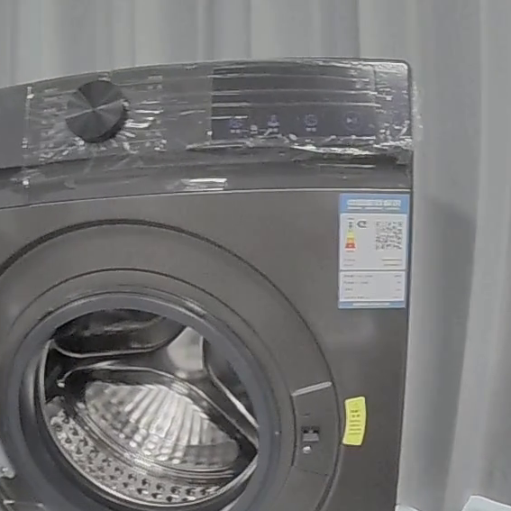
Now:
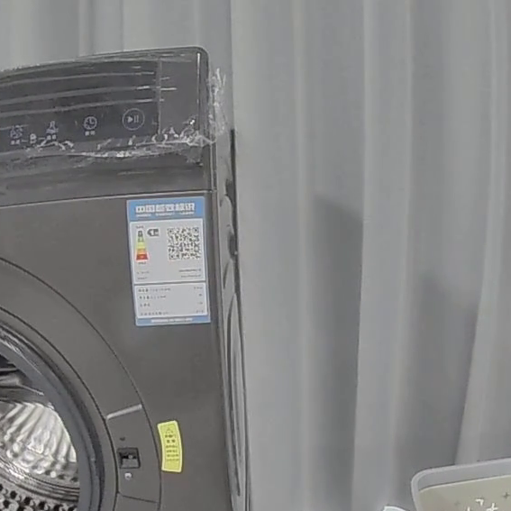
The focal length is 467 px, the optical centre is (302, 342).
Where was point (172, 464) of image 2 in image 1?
[354, 438]
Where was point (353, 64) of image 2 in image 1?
[469, 76]
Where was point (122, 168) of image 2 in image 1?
[337, 163]
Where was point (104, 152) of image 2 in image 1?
[325, 148]
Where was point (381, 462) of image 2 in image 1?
[472, 453]
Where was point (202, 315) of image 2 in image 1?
[399, 301]
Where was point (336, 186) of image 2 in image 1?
[449, 189]
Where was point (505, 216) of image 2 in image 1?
out of view
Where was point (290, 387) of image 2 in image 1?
hidden
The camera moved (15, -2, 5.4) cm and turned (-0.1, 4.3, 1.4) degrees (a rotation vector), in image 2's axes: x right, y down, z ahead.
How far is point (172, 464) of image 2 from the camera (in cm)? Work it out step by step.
Same point in image 1: (354, 438)
Lens distortion: too large to triangulate
Depth ≈ 45.0 cm
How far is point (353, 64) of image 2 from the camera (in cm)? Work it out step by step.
Same point in image 1: (469, 76)
Lens distortion: too large to triangulate
Depth ≈ 73.3 cm
